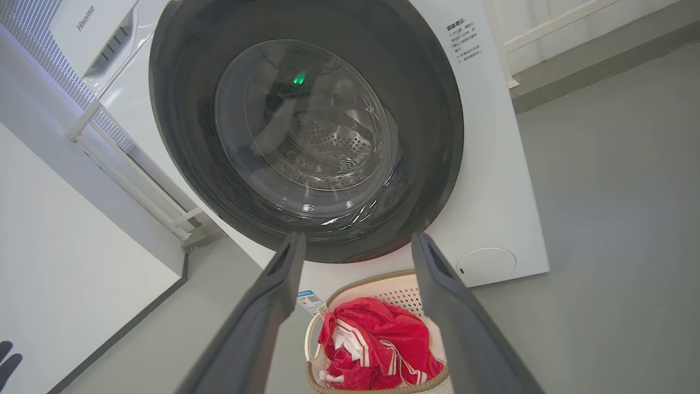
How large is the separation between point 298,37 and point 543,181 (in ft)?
2.28

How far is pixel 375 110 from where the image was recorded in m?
0.39

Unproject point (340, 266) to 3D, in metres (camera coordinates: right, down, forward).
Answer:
(-0.019, 0.152, 0.569)

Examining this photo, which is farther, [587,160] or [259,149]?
[587,160]

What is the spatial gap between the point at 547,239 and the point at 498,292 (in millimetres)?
160

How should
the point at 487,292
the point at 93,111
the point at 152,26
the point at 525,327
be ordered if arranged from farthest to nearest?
the point at 93,111, the point at 487,292, the point at 525,327, the point at 152,26

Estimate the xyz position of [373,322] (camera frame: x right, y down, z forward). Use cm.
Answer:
(4.5, 24.1, 50.2)

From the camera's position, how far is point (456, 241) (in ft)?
1.56

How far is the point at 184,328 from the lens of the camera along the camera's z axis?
108.0cm

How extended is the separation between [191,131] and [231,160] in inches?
2.97

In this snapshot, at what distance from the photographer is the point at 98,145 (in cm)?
142.4

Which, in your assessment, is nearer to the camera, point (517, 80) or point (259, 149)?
point (259, 149)

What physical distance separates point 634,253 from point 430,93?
1.593ft

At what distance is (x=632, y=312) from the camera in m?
0.39

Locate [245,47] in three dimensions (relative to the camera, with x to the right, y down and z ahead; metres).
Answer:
(-0.135, -0.192, 0.344)

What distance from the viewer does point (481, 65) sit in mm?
318

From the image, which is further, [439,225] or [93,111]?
[93,111]

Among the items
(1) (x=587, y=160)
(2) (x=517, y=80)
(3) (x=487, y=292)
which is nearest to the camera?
(3) (x=487, y=292)

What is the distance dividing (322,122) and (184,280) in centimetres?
143.9

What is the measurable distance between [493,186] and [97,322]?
1.97m

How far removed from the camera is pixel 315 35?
31.2 cm

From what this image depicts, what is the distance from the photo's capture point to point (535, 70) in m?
1.05

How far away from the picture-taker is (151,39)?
36.6cm
